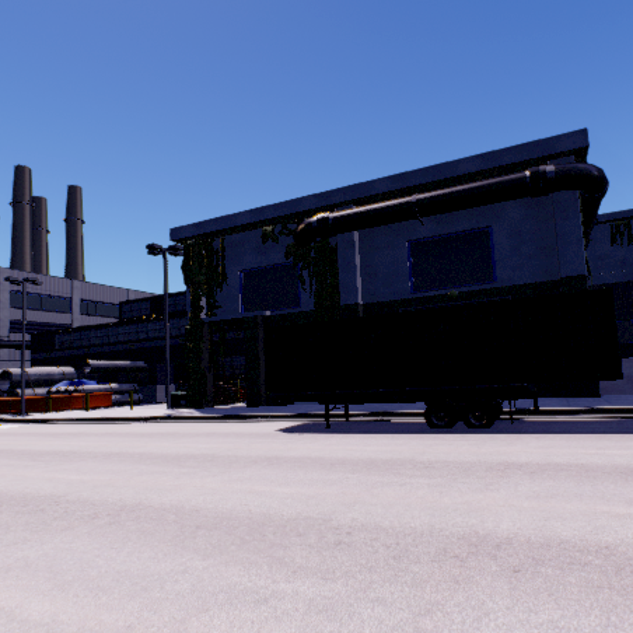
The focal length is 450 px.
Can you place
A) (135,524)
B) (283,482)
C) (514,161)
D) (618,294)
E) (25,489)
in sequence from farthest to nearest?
(618,294) > (514,161) > (25,489) > (283,482) > (135,524)

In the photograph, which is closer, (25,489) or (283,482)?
(283,482)

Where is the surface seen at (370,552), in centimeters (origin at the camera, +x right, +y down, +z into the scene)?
(55, 235, 435)

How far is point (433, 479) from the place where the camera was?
7.02 m

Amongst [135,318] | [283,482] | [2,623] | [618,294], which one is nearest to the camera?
[2,623]

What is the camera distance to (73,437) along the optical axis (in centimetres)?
1719

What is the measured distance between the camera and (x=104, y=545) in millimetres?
5202

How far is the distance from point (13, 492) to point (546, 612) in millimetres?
8965

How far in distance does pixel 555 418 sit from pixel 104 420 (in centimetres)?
2074

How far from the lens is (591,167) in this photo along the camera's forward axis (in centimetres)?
1703

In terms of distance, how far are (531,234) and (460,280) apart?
141 inches

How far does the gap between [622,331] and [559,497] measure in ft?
93.6

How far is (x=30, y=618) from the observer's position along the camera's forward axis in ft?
12.0

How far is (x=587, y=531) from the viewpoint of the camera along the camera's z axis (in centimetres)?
440

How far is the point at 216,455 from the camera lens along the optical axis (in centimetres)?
1084

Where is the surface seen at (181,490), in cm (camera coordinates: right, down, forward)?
(-221, 291, 755)

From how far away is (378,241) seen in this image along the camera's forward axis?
22.3m

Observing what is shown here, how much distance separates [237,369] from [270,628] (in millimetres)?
34527

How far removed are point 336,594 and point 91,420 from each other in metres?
23.5

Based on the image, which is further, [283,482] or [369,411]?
[369,411]

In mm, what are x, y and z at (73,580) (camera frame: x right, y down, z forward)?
(-2259, 2483, 4307)

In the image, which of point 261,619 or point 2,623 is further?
point 2,623

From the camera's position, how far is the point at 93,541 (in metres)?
5.38
